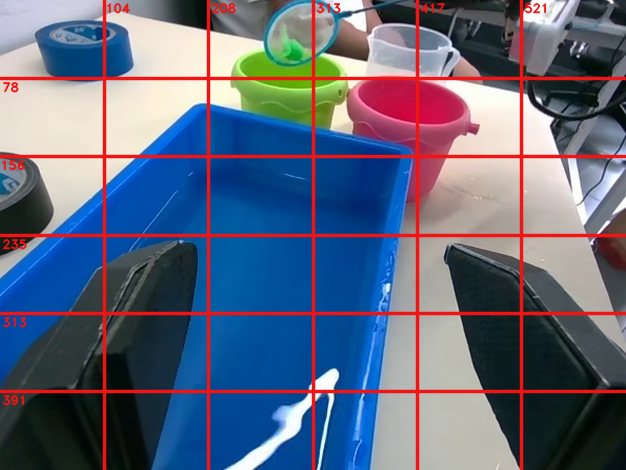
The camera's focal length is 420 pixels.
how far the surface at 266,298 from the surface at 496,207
26.3 centimeters
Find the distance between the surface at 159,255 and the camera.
7.7 centimeters
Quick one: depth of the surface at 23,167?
31.8 centimeters
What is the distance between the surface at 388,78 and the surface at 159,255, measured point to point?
39.1 centimeters
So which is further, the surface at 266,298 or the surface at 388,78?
the surface at 388,78
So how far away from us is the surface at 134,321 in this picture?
6.2 centimeters
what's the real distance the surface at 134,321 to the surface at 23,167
33.1 centimeters
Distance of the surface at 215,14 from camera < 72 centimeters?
no
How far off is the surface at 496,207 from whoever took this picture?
41.4 centimeters
